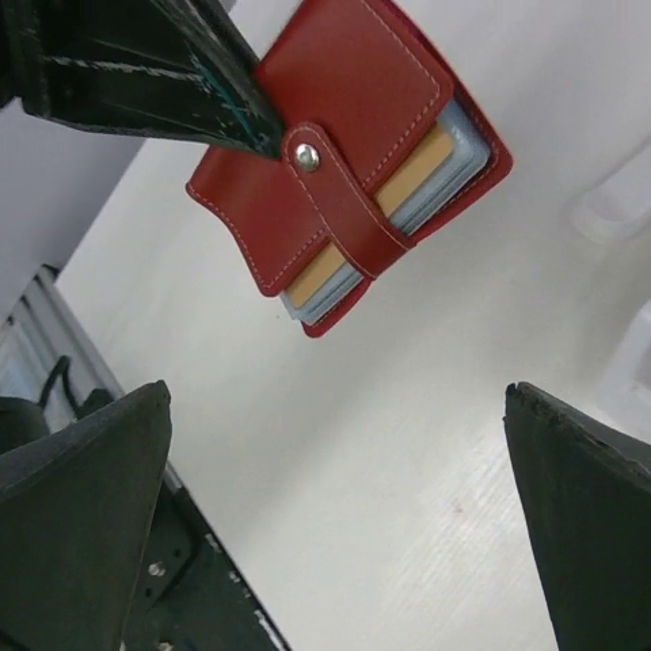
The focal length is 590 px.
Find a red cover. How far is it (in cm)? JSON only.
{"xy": [358, 80], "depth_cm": 17.8}
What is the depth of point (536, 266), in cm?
35.0
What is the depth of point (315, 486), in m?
0.39
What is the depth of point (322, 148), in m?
0.19
